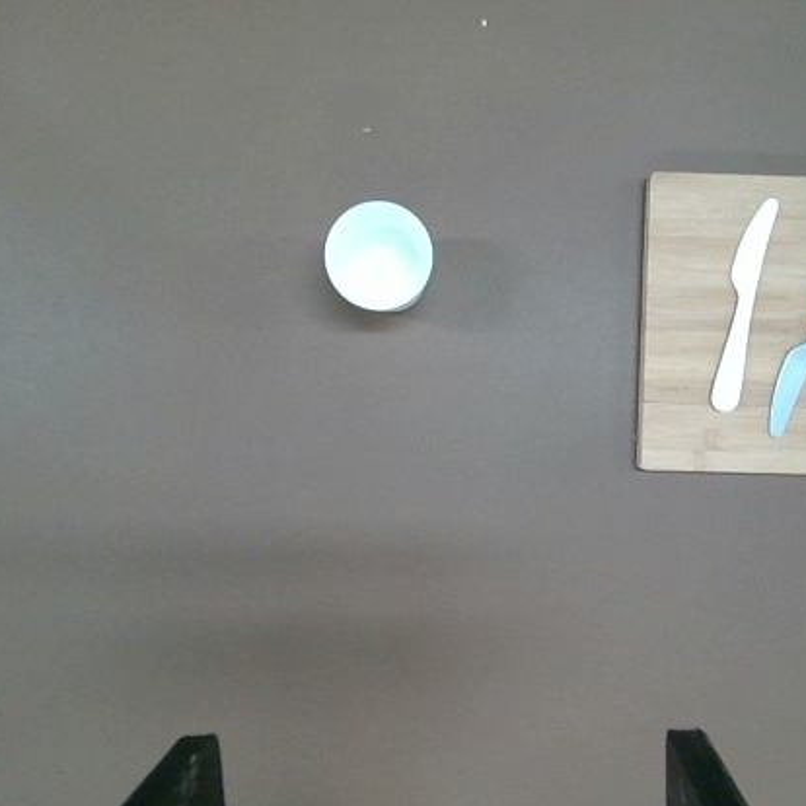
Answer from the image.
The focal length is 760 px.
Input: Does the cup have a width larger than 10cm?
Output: no
